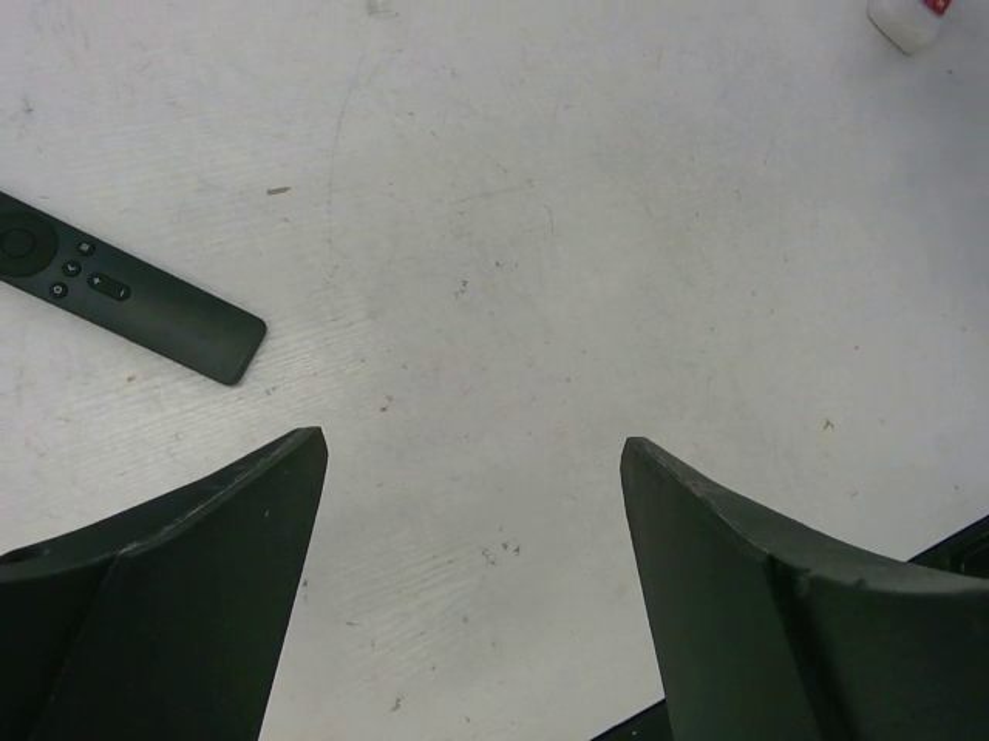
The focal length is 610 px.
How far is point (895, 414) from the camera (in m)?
0.420
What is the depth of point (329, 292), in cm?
32.9
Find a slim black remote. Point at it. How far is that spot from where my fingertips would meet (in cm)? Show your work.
Where the fingertips would meet: at (470, 447), depth ≈ 14.9 cm
Slim black remote: at (53, 261), depth ≈ 28.4 cm
Forward = object depth − fingertip depth = 28.4 − 14.9 = 13.5 cm
Right of the fingertips ≈ -20.2 cm
Down from the fingertips ≈ -7.2 cm
Straight-line distance = √(forward² + right² + down²) = √(13.5² + (-20.2)² + (-7.2)²) = 25.3 cm
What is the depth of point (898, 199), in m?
0.445
